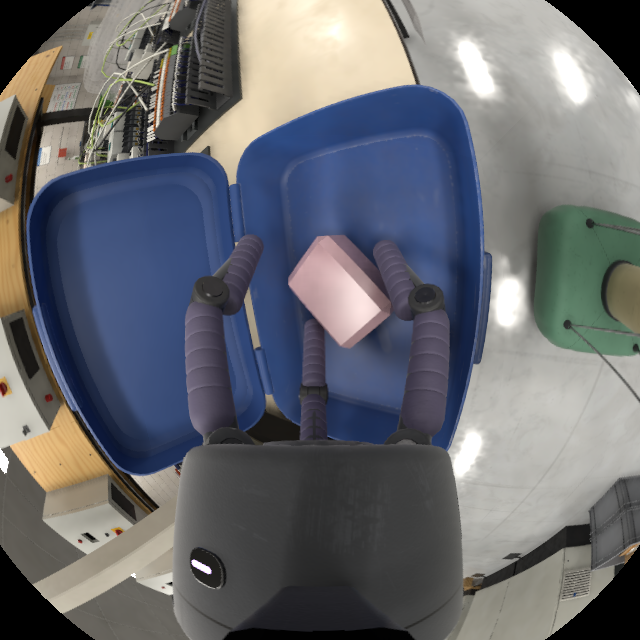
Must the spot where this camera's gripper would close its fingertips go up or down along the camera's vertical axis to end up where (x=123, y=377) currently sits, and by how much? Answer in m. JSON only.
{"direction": "down", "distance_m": 0.060}

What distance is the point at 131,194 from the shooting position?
10.7cm

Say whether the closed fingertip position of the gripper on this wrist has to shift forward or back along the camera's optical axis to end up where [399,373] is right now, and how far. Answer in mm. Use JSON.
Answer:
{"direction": "forward", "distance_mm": 28}

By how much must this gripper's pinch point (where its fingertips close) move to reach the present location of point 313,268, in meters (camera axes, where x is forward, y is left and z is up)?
(0.004, 0.002, 0.011)

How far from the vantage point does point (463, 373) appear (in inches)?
4.00

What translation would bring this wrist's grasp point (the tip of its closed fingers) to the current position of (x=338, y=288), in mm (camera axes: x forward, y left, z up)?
(-1, -12, -2)

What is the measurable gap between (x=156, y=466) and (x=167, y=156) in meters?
0.22

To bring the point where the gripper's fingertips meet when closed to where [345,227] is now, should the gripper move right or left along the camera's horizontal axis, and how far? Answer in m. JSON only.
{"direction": "right", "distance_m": 0.018}

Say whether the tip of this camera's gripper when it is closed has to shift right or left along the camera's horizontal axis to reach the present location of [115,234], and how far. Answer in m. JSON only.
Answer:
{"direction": "left", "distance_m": 0.134}

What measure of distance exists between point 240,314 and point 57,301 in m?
0.14

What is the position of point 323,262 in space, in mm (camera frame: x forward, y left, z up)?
(127, -2, 32)

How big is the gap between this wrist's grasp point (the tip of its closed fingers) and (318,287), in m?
0.006

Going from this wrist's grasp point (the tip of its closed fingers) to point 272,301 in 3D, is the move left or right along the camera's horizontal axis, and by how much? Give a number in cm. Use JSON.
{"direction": "left", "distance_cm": 3.3}

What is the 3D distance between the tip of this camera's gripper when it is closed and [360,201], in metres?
0.06

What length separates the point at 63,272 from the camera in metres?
0.09

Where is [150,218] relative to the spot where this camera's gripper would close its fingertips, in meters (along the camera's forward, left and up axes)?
(-0.007, 0.114, 0.051)

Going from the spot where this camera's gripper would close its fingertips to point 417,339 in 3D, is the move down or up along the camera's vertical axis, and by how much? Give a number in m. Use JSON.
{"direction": "down", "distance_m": 0.025}

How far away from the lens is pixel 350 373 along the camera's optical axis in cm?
18.1

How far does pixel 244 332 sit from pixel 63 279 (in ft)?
0.47

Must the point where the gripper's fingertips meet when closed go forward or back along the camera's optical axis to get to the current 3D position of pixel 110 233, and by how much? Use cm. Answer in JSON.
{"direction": "back", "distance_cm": 2.4}
